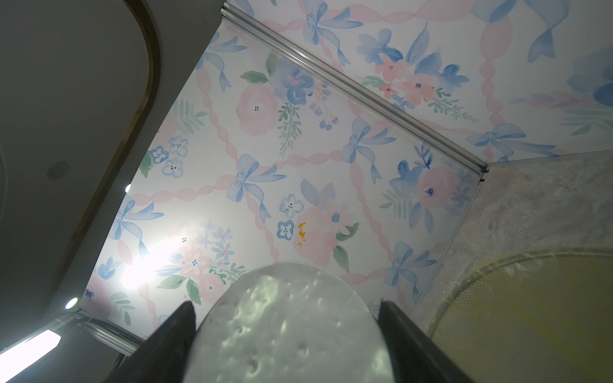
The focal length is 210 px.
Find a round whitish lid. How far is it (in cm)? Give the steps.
Pixel: (290, 326)
Edges: (202, 322), (376, 322)
Size in the image = 376 − 202 = 174 px
Real size ≈ 6.6 cm
Distance from the camera = focal length × real size / size in the image = 210 × 6.6 / 174 = 8.0 cm
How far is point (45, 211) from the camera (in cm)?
145.4
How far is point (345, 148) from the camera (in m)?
0.704
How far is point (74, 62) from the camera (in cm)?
124.1
